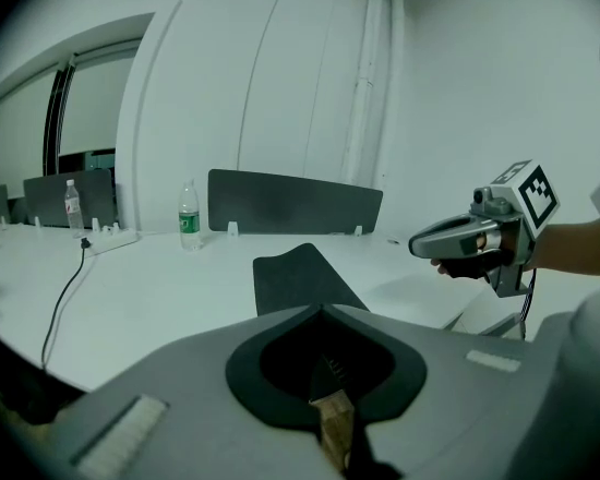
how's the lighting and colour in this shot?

a bit dim, with a greenish tint

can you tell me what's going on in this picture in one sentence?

a wide-angle view over a white table with plastic bottles, a power strip, a dark flat mat and dark partitions, while someone on the right holds a grey gripper device with a black and white tag cube on it.

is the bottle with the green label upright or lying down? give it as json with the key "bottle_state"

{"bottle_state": "upright"}

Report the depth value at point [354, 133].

Roughly 64.0 cm.

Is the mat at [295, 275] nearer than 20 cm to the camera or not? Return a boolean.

False

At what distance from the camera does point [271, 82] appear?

Roughly 52.8 cm.

